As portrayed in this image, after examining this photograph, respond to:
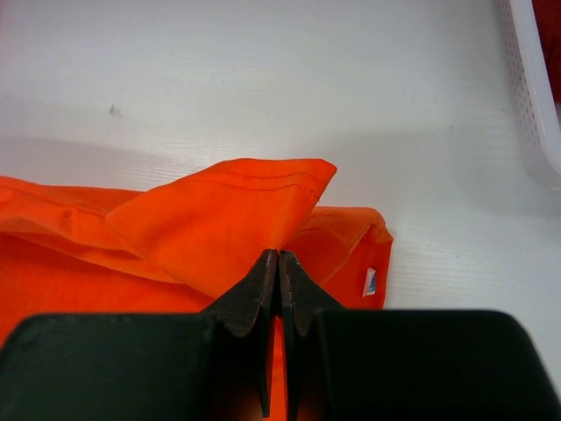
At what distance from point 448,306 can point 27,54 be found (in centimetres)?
59.9

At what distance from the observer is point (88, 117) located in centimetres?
42.7

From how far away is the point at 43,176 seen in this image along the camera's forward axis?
422 millimetres

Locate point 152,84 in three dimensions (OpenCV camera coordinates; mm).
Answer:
(-152, -152, 420)

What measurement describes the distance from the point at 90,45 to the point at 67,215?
273mm

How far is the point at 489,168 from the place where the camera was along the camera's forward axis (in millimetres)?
332

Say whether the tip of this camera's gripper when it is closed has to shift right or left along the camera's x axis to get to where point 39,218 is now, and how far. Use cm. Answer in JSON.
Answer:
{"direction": "left", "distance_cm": 20.8}

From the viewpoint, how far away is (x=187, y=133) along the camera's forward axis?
1.307 ft

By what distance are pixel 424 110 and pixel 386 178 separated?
82mm

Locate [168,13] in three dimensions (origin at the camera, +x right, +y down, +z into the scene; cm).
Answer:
(-13.8, -24.9, 43.5)

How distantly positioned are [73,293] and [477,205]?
438 mm

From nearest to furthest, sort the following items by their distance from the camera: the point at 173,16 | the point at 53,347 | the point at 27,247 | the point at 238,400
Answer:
the point at 53,347 → the point at 238,400 → the point at 27,247 → the point at 173,16

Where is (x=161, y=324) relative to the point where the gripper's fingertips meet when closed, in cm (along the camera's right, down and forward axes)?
(-1.1, -1.0, -11.6)

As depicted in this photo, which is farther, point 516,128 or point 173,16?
point 173,16

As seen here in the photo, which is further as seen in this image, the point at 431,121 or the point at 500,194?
the point at 431,121

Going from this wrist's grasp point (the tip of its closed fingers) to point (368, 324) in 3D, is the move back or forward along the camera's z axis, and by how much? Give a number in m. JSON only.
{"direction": "back", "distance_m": 0.117}

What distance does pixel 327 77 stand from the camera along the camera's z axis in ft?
1.249

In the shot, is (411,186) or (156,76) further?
(156,76)

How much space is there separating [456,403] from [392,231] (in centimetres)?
32.4

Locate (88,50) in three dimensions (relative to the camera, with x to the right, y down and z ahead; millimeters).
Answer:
(-247, -208, 447)

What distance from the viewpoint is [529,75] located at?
249 mm

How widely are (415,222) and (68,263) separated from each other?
0.381 metres

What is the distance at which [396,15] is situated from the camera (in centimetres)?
38.1

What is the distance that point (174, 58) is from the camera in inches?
16.58

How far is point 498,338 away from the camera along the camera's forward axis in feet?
0.107

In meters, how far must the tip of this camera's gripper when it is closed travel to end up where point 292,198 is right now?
0.029

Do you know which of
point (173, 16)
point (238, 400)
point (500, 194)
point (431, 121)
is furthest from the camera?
point (173, 16)
